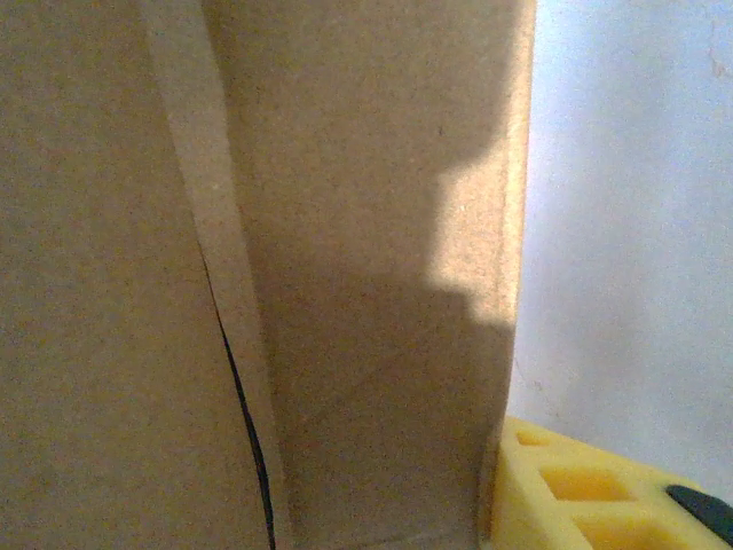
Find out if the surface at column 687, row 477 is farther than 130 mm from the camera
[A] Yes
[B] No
A
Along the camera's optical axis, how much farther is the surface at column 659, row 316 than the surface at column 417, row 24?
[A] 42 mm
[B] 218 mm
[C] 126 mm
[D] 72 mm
C
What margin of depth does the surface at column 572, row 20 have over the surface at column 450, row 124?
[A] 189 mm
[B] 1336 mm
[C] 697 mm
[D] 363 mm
A
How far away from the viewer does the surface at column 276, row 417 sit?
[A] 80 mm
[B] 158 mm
A
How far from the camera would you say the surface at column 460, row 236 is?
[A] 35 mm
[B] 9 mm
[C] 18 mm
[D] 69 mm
D
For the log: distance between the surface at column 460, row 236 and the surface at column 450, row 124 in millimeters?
16 mm
